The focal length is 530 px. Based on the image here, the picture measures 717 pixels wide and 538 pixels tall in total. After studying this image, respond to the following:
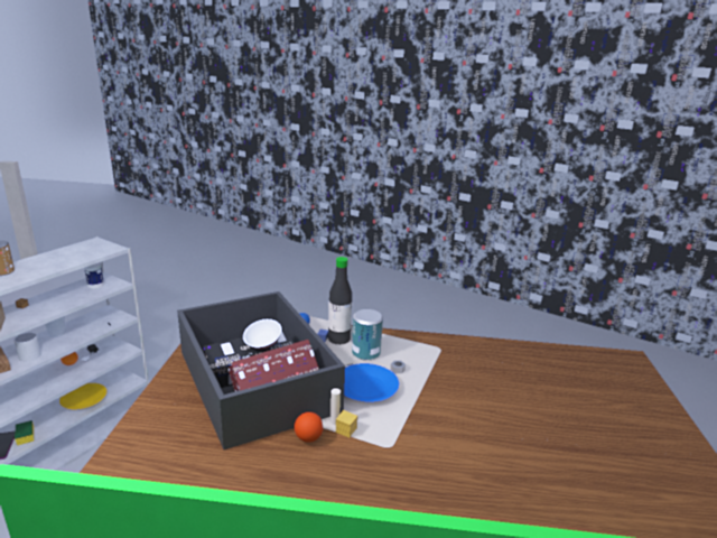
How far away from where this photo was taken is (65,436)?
90.26 inches

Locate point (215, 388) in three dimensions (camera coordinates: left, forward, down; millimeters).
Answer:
(271, 1010, 226)

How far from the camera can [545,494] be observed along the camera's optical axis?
0.962 metres

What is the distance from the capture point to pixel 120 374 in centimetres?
244.5

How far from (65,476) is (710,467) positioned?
1.146 m

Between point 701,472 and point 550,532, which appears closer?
point 550,532

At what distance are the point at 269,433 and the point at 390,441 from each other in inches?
9.57

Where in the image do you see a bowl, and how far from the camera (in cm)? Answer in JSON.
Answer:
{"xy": [262, 334], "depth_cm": 124.9}

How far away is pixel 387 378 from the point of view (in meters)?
1.251

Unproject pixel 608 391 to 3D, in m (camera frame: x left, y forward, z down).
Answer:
(-0.591, 1.258, 0.289)

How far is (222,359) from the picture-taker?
1.179 m

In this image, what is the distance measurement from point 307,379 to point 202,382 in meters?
0.237

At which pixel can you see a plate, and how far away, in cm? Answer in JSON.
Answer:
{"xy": [370, 382], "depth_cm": 124.2}

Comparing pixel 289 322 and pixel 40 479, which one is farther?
pixel 289 322

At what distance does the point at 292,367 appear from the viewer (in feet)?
3.688

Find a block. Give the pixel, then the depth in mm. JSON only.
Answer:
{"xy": [346, 424], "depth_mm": 1066}

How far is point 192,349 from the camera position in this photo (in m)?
1.173

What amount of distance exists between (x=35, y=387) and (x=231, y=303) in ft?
4.139

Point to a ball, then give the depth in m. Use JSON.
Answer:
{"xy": [308, 427], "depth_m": 1.030}

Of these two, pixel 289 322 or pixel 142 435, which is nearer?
pixel 142 435

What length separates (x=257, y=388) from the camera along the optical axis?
1015 mm
